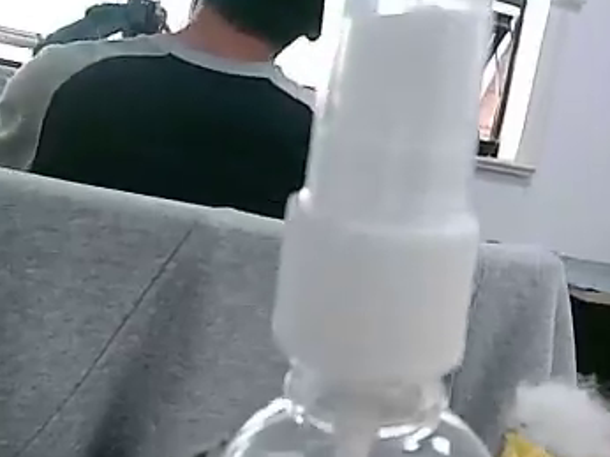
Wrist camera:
Prompt: how far away is the spot at <34, 334> from the camera in this shot
a) 0.47 m b) 0.67 m
Response: a

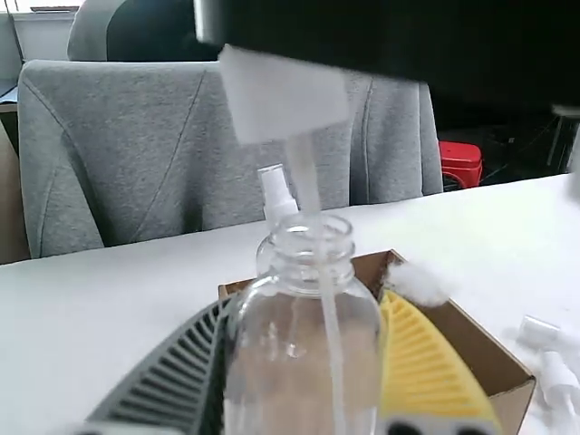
Prompt: how far away is the spot at <304, 334> from the camera in this shot
a) 0.10 m b) 0.07 m
Response: a

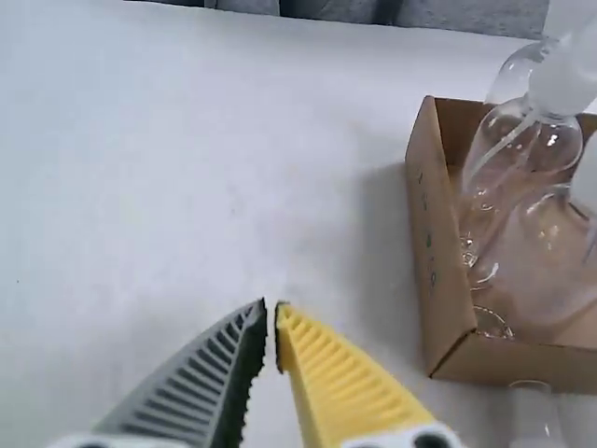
Prompt: how far away is the spot at <52, 275> from the camera in this shot
a) 0.21 m b) 1.89 m c) 0.91 m d) 0.44 m
Response: a

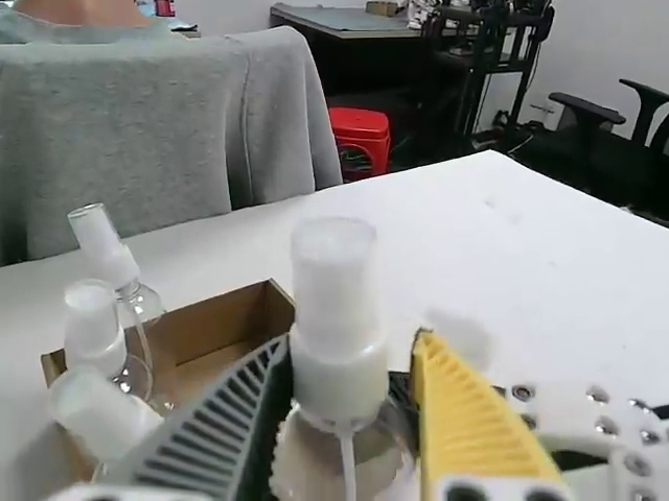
Prompt: how far away is the dark desk seen at <335, 19> from the camera in this shot
a) 0.89 m b) 1.85 m c) 3.85 m d) 8.03 m
Response: b

